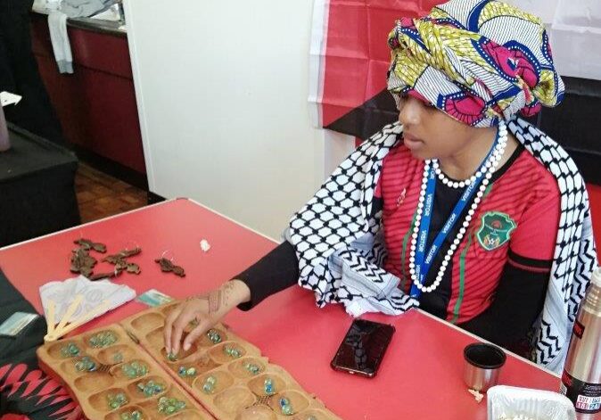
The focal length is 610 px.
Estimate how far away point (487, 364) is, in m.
0.932
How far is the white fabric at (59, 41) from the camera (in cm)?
356.6
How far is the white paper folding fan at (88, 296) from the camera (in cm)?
119.9
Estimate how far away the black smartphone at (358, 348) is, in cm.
103.2
